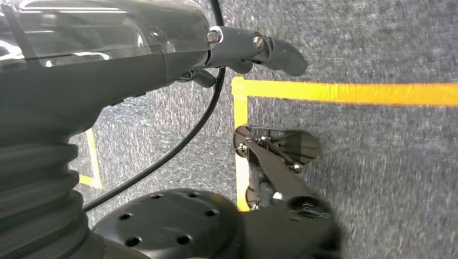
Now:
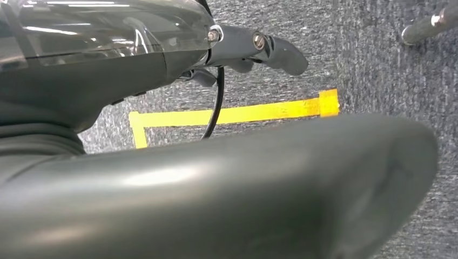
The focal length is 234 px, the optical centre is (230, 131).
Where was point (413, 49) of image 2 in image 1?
out of view
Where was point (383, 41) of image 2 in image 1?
out of view
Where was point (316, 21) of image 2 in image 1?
out of view
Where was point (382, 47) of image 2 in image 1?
out of view
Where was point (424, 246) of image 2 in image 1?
out of view
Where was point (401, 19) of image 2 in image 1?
out of view
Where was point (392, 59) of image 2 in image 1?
out of view
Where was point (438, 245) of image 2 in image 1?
out of view
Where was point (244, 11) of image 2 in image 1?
out of view
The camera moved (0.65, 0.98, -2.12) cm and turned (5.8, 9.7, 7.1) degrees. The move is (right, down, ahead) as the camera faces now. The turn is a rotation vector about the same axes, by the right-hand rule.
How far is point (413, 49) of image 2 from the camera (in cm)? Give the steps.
In image 1: out of view, so can't triangulate
Estimated depth ≈ 29.3 cm
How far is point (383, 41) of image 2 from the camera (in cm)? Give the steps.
In image 1: out of view, so can't triangulate
Estimated depth ≈ 29.9 cm
